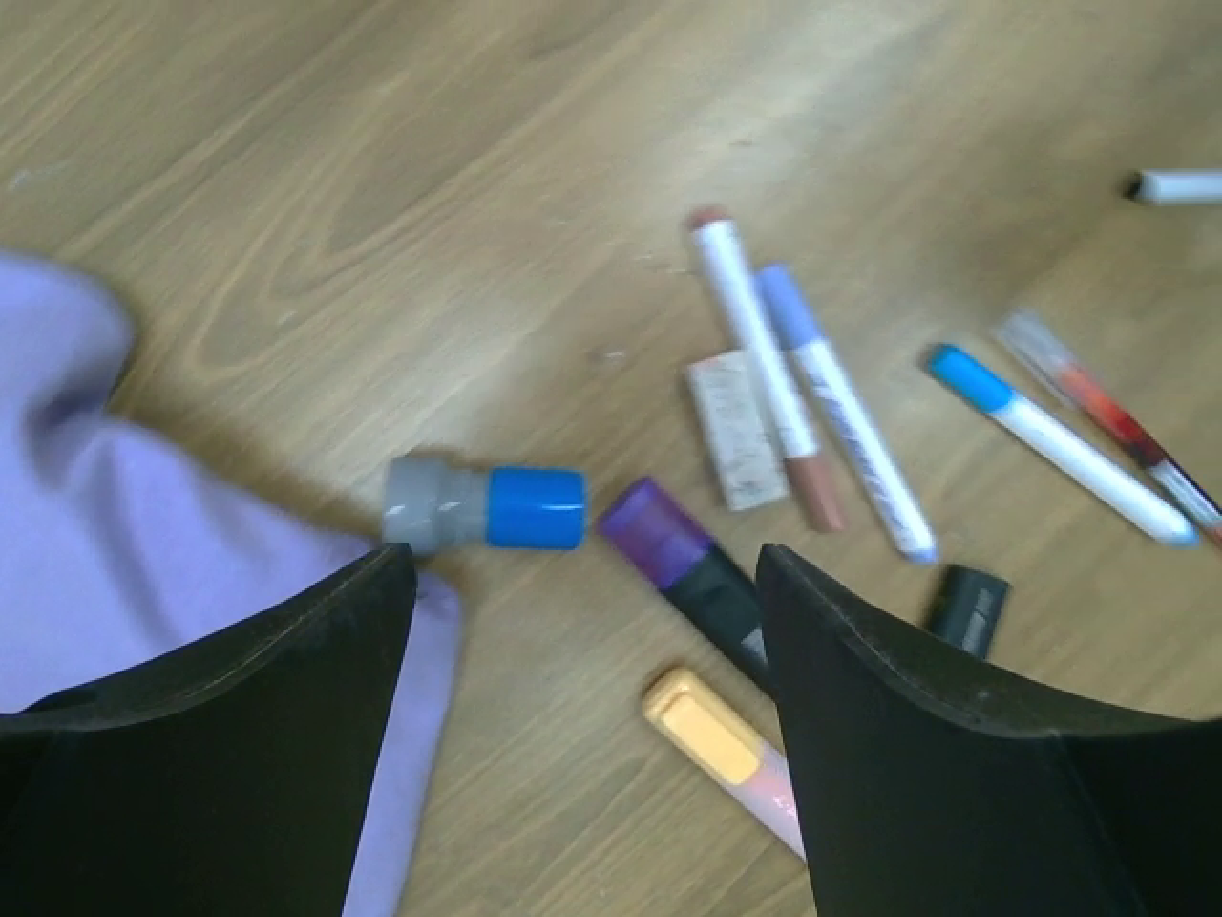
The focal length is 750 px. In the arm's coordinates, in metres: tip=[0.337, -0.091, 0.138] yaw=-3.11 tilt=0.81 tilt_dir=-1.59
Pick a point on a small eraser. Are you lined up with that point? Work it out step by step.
Small eraser: pixel (745, 457)
Spot straight below the gripper: (580, 504)
Gap right in the image ≈ 0.058 m
Gap up in the image ≈ 0.014 m
Image right, in the arm's axes = (cos(yaw), sin(yaw)) = (cos(-3.11), sin(-3.11)) = (-1.000, -0.032)
Image up, in the arm's axes = (-sin(yaw), cos(yaw)) = (0.032, -1.000)
Move = gap right × image right + gap up × image up = 0.058 × (-1.000, -0.032) + 0.014 × (0.032, -1.000) = (-0.058, -0.016) m
New position = tip + move = (0.337, -0.091) + (-0.058, -0.016) = (0.279, -0.107) m
Distance to move = √((-0.058)² + (-0.016)²) = 0.060 m
Lined up (within 0.02 m)? 0.060 ≥ 0.02, so no
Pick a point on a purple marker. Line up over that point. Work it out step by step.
Purple marker: pixel (652, 530)
Spot straight below the gripper: (580, 504)
Gap right in the image ≈ 0.025 m
Gap up in the image ≈ -0.011 m
Image right, in the arm's axes = (cos(yaw), sin(yaw)) = (cos(-3.11), sin(-3.11)) = (-1.000, -0.032)
Image up, in the arm's axes = (-sin(yaw), cos(yaw)) = (0.032, -1.000)
Move = gap right × image right + gap up × image up = 0.025 × (-1.000, -0.032) + (-0.011) × (0.032, -1.000) = (-0.025, 0.010) m
New position = tip + move = (0.337, -0.091) + (-0.025, 0.010) = (0.312, -0.081) m
Distance to move = √((-0.025)² + 0.010²) = 0.027 m
Lined up before moving (within 0.02 m)? 0.027 ≥ 0.02, so no
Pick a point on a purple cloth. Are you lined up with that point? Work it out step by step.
Purple cloth: pixel (134, 554)
Spot straight below the gripper: (580, 504)
Gap right in the image ≈ -0.131 m
Gap up in the image ≈ -0.012 m
Image right, in the arm's axes = (cos(yaw), sin(yaw)) = (cos(-3.11), sin(-3.11)) = (-1.000, -0.032)
Image up, in the arm's axes = (-sin(yaw), cos(yaw)) = (0.032, -1.000)
Move = gap right × image right + gap up × image up = -0.131 × (-1.000, -0.032) + (-0.012) × (0.032, -1.000) = (0.131, 0.016) m
New position = tip + move = (0.337, -0.091) + (0.131, 0.016) = (0.468, -0.075) m
Distance to move = √(0.131² + 0.016²) = 0.132 m
Lined up (within 0.02 m)? 0.132 ≥ 0.02, so no
